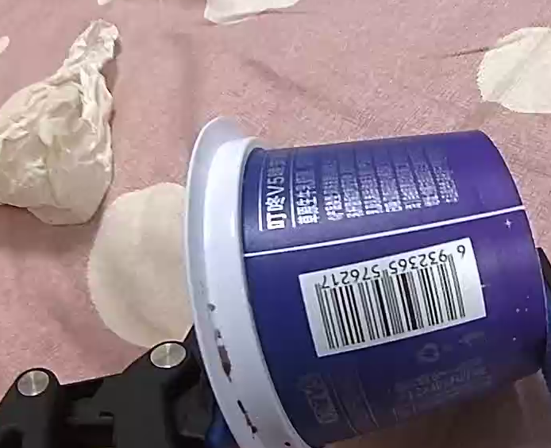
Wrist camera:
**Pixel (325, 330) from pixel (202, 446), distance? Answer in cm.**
~3.0 cm

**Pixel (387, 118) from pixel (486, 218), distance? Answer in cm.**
~11.6 cm

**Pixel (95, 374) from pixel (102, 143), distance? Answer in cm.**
~10.6 cm

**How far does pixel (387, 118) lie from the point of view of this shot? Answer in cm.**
~19.0 cm

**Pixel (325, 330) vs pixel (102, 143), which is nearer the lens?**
pixel (325, 330)

